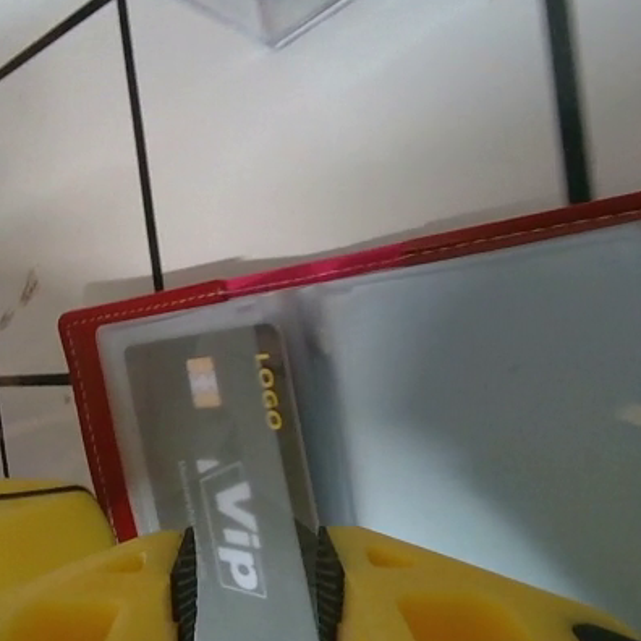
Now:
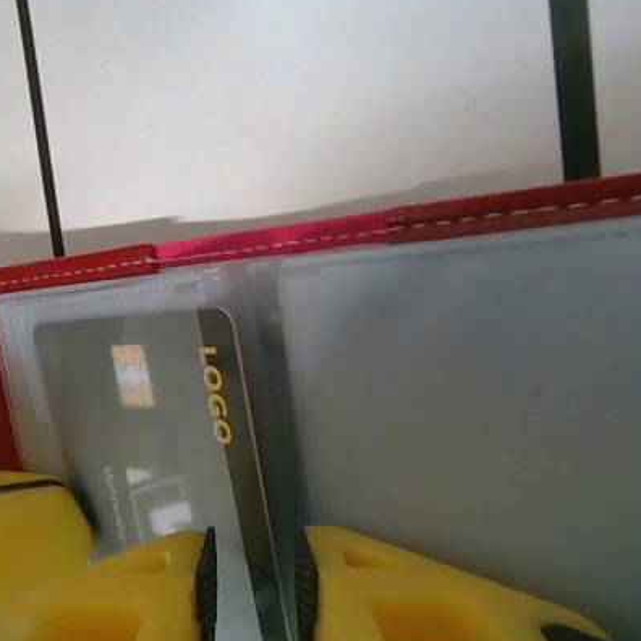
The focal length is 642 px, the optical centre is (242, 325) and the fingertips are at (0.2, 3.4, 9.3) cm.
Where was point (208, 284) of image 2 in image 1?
[263, 305]
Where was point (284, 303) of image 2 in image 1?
[325, 316]
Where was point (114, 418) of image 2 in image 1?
[188, 418]
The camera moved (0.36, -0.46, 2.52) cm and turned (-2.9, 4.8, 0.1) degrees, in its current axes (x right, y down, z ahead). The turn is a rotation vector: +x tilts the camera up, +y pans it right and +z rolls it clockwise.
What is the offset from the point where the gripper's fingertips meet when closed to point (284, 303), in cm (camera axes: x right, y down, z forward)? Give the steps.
Same point in image 1: (325, 316)
Lens distortion: small
Corrected for the turn = (325, 316) rotated by (2.9, -4.8, -0.1) degrees = (271, 284)
Parallax in y = 284 - 303 = -19 px
Pixels from centre = 284 - 325 = -41 px
Depth = (focal length * move down - pixels from centre * move ahead) / parallax = (642 * (-0.46) - (-41) * 2.52) / (-19) = (-295.32 - (-103.32)) / (-19) = -192 / (-19) = 10.1 cm
Right of the camera = (x - centre x) * depth / focal length = (284 - 242) * 10.1 / 642 = 0.7 cm
Down from the camera = (y - centre y) * depth / focal length = (303 - 325) * 10.1 / 642 = -0.3 cm
Offset = (right, down, depth) - fingertips = (0.7, -0.3, 10.1) - (0.2, 3.4, 9.3) = (0.5, -3.7, 0.8) cm
Between the fingers? no
